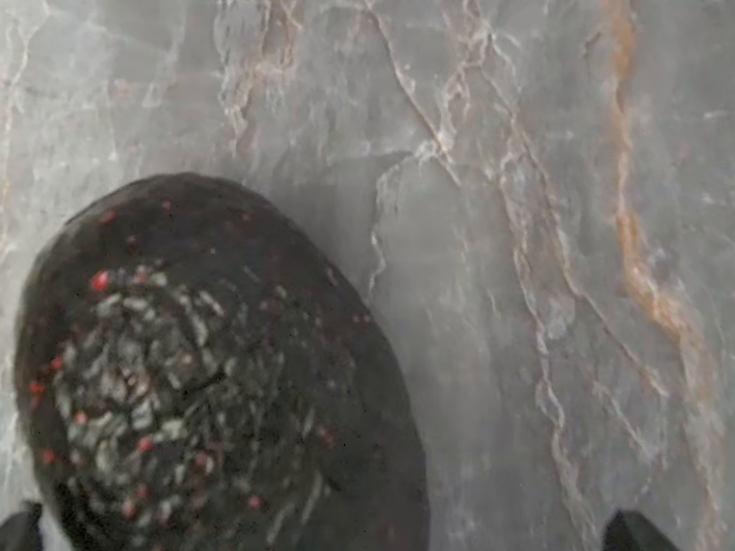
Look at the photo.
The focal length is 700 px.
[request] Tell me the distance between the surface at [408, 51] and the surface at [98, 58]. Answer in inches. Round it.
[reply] 3
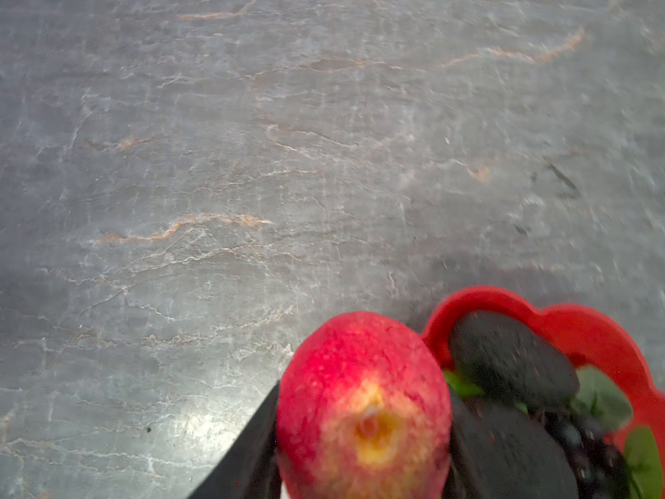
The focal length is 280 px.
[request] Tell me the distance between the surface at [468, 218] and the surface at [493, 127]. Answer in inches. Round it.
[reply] 4
